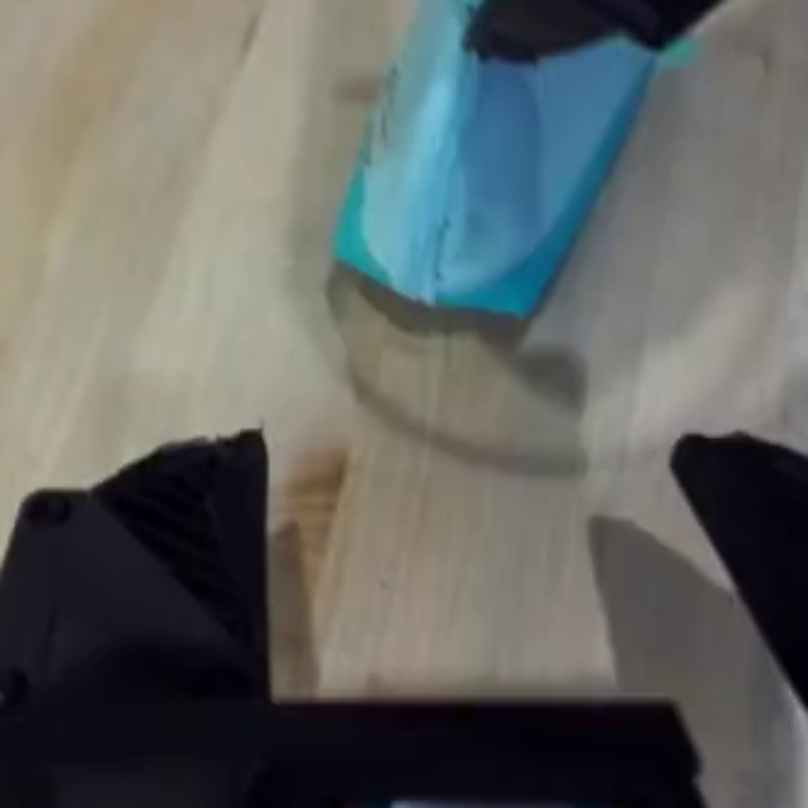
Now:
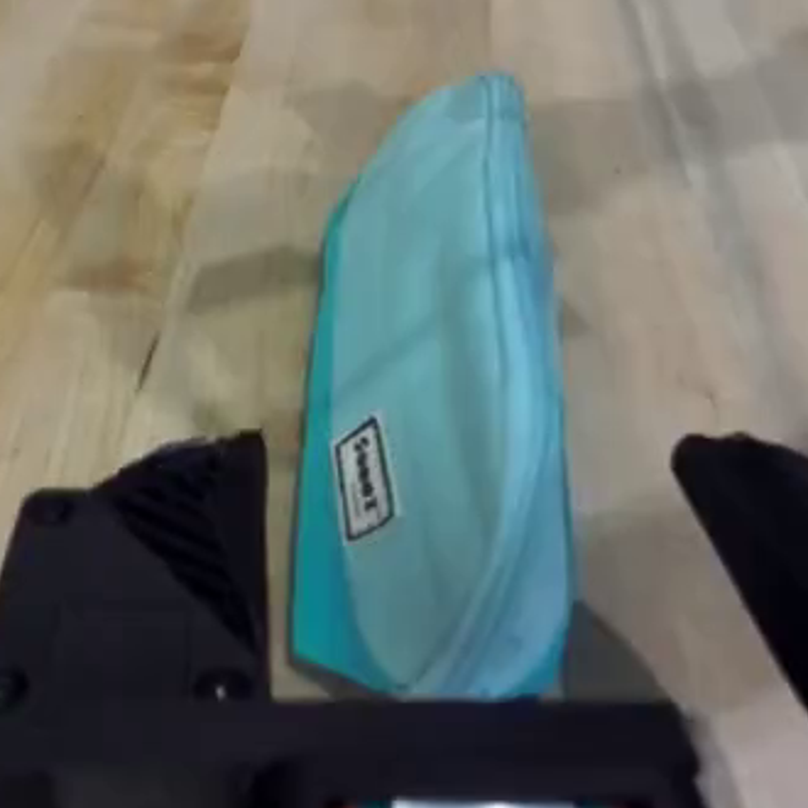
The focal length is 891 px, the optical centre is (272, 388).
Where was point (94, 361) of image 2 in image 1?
[210, 38]
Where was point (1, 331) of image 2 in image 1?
[140, 15]
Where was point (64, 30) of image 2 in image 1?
out of view
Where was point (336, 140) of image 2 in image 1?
out of view
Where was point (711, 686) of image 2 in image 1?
[667, 307]
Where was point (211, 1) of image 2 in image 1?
out of view
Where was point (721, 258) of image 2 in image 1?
out of view
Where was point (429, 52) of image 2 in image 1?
out of view
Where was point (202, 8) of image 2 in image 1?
out of view
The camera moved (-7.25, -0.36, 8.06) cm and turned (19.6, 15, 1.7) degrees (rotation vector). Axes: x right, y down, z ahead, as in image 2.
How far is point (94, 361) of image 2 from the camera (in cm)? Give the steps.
Match in image 1: (210, 38)
Lens distortion: small
Corrected for the turn = (210, 38) rotated by (-19.6, -15, -1.7) degrees = (-29, 357)
Parallax in x = -29 - 94 = -123 px
Pixels from centre = -29 - 272 = -301 px
Depth = (focal length * move right - pixels from centre * move ahead) / parallax = (891 * (-7.25) - (-301) * 8.06) / (-123) = (-6459.75 - (-2426.06)) / (-123) = -4033.69 / (-123) = 32.8 cm
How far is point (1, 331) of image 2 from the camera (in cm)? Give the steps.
Match in image 1: (140, 15)
Lens distortion: small
Corrected for the turn = (140, 15) rotated by (-19.6, -15, -1.7) degrees = (-101, 334)
Parallax in x = -101 - 1 = -102 px
Pixels from centre = -101 - 272 = -373 px
Depth = (focal length * move right - pixels from centre * move ahead) / parallax = (891 * (-7.25) - (-373) * 8.06) / (-102) = (-6459.75 - (-3006.38)) / (-102) = -3453.37 / (-102) = 33.9 cm
